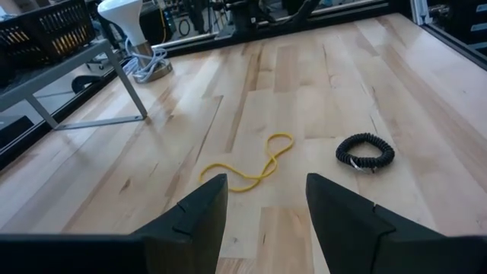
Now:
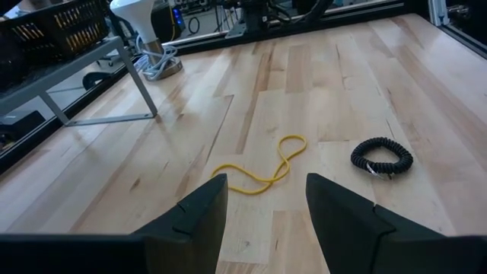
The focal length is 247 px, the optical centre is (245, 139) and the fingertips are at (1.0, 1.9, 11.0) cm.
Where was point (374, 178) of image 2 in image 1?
[358, 173]
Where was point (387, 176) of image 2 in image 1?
[370, 170]
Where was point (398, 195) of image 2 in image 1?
[380, 187]
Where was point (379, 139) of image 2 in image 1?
[363, 135]
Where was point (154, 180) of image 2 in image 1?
[144, 181]
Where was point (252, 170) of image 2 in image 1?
[240, 168]
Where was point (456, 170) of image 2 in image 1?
[434, 163]
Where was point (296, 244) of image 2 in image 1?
[282, 239]
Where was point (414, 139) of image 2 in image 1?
[396, 134]
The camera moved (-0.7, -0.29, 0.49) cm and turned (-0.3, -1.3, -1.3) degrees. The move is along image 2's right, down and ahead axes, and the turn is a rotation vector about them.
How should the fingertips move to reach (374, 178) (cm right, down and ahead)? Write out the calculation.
Same point in image 1: (358, 173)
Lens distortion: small
Corrected for the turn = (358, 173) rotated by (0.3, 1.3, 1.3) degrees = (364, 175)
Shift in x = 364 − 374 = -10 px
Pixels from centre = 364 − 245 = 119 px
Depth = (focal length × move right − pixels from centre × move ahead) / shift = (247 × (-0.7) − 119 × 0.49) / (-10) = (-172.9 − 58.31) / (-10) = -231.21 / (-10) = 23.1 cm
Right of the camera = (x − centre x) × depth / focal length = (374 − 245) × 23.1 / 247 = 12.1 cm
Down from the camera = (y − centre y) × depth / focal length = (178 − 139) × 23.1 / 247 = 3.6 cm
From the fingertips = (right, down, depth) − fingertips = (12.1, 3.6, 23.1) − (1.0, 1.9, 11.0) = (11.1, 1.7, 12.1) cm
If I closed now, would that point be between the fingertips? no
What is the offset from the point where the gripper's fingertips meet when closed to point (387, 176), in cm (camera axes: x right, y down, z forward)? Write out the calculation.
Same point in image 1: (370, 170)
Lens distortion: small
Corrected for the turn = (370, 170) rotated by (0.3, 1.3, 1.3) degrees = (376, 172)
Shift in x = 376 − 387 = -11 px
Pixels from centre = 376 − 245 = 131 px
Depth = (focal length × move right − pixels from centre × move ahead) / shift = (247 × (-0.7) − 131 × 0.49) / (-11) = (-172.9 − 64.19) / (-11) = -237.09 / (-11) = 21.6 cm
Right of the camera ≈ 12.6 cm
Down from the camera ≈ 3.3 cm
From the fingertips = (right, down, depth) − fingertips = (12.6, 3.3, 21.6) − (1.0, 1.9, 11.0) = (11.6, 1.4, 10.6) cm
If I closed now, would that point be between the fingertips? no
